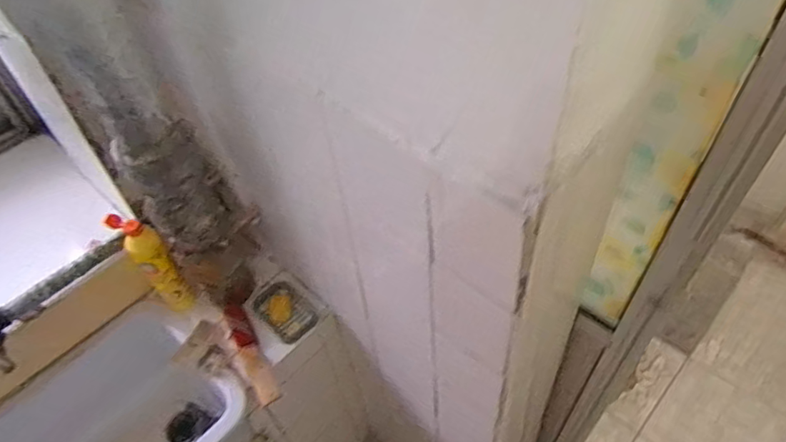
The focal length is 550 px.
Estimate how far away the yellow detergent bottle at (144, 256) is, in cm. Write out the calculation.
Edge pixels: (114, 213), (188, 310)
Actual span ≈ 21.9 cm
Span in pixels = sqrt((188 - 114)^2 + (310 - 213)^2) = 122 px
Depth = focal length * actual span / span in pixels = 550 * 21.9 / 122 = 98.7 cm
